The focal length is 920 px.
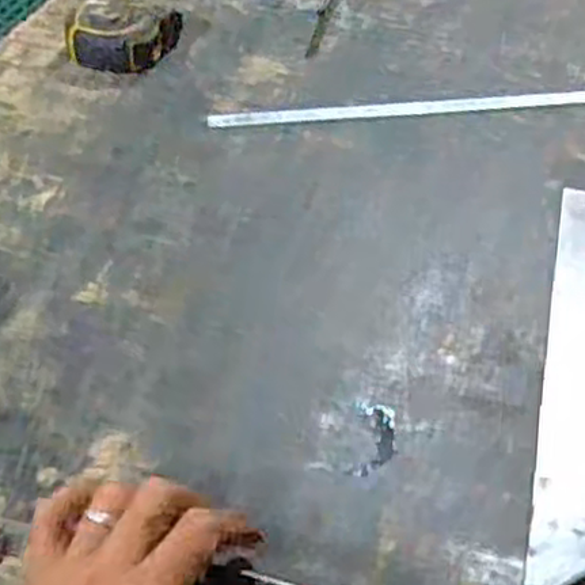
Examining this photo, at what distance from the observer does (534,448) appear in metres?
0.513

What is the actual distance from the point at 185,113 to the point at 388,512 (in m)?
0.368

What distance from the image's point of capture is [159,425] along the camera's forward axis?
0.520 meters

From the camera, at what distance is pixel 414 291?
1.959 feet

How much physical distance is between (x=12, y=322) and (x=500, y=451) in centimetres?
29.6

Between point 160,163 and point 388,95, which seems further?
point 388,95

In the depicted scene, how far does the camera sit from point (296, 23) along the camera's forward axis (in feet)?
2.729

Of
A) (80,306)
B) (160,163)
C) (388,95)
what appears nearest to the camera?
(80,306)

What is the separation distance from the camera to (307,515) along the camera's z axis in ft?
1.599

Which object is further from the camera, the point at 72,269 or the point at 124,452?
the point at 72,269

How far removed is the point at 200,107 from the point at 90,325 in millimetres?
233

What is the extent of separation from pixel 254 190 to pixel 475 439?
0.804 feet

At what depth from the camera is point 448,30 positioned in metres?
0.820

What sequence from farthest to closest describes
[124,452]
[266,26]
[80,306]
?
[266,26] → [80,306] → [124,452]

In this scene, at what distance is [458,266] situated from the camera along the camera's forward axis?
611 mm

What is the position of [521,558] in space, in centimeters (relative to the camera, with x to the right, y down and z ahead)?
(11.5, 13.2, 46.8)

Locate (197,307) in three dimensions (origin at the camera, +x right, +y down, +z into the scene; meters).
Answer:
(-0.059, 0.009, 0.580)

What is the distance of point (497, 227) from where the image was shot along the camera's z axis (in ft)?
2.098

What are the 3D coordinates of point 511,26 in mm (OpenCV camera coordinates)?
(205, -249, 831)

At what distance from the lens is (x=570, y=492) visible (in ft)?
1.617

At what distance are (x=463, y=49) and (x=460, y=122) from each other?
10.9cm

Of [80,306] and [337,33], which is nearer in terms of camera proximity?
[80,306]

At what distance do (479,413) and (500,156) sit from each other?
0.802ft
